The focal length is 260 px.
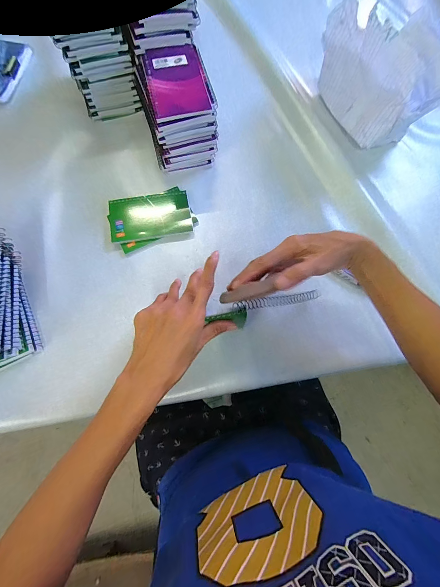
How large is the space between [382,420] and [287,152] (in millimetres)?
1283

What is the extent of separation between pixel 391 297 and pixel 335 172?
11.05 inches

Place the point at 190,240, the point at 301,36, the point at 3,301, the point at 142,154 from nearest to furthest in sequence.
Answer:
the point at 3,301 → the point at 190,240 → the point at 142,154 → the point at 301,36

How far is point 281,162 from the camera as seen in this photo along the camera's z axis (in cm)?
47.5

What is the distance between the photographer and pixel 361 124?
0.460 m

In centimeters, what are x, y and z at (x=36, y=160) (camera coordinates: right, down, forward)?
(-33.3, -24.2, 47.3)

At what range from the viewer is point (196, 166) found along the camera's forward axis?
470mm

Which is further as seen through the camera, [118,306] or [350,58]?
[350,58]

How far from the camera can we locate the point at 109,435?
0.247m

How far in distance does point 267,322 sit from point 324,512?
0.723 feet

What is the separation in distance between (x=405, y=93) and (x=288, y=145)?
0.584 ft

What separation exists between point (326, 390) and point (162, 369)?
1.092 meters

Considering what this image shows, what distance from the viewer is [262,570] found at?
0.672ft

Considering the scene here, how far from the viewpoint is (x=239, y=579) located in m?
0.200

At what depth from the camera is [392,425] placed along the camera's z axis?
1.185 meters

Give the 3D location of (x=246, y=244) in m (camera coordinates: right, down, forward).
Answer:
(0.045, -0.082, 0.434)

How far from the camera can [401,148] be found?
498mm

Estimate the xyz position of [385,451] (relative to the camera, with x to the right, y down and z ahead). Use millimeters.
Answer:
(744, 712, 1169)

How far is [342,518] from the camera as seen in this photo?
21.9cm

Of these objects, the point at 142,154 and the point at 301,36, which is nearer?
the point at 142,154

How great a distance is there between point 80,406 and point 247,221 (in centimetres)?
37.3

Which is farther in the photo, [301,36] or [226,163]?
[301,36]

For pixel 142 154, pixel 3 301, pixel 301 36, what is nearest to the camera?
pixel 3 301
